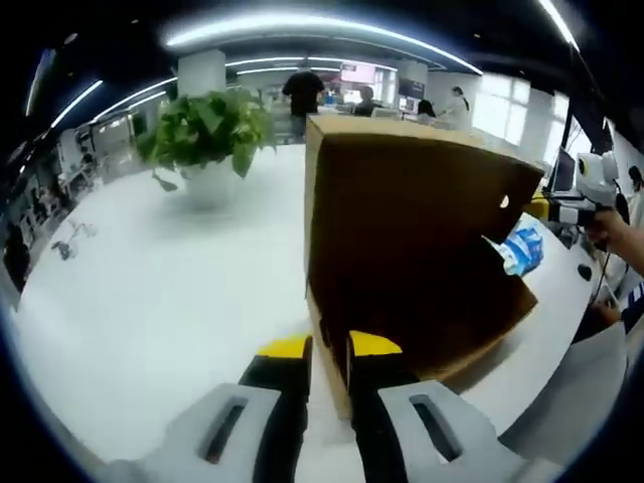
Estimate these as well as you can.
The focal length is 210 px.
I'm checking: the spot at pixel (x=242, y=148) further than 0.92 m from the camera? Yes or no?
Answer: No.
How far is the spot at pixel (x=416, y=362) from where the picture was taken? Answer in a sentence.
Answer: The range from the camera to the spot at pixel (x=416, y=362) is 0.214 m.
the depth at the spot at pixel (x=399, y=101)? Answer in a sentence.
Answer: By my estimate, the spot at pixel (x=399, y=101) is 3.044 m from the camera.
